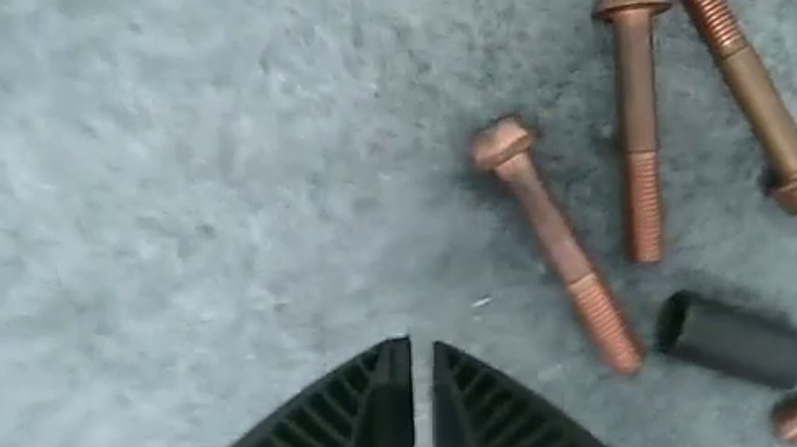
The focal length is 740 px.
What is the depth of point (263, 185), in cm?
19.7
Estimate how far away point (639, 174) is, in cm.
19.5
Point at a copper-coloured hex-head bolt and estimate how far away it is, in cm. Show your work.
Position in the image: (500, 147)
Opposite edges: (488, 127), (643, 356)
Size in the image = √((643 − 488)² + (356 − 127)²) = 277 px
Real size ≈ 7.4 cm
Depth = focal length × real size / size in the image = 740 × 7.4 / 277 = 19.8 cm
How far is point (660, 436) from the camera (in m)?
0.205
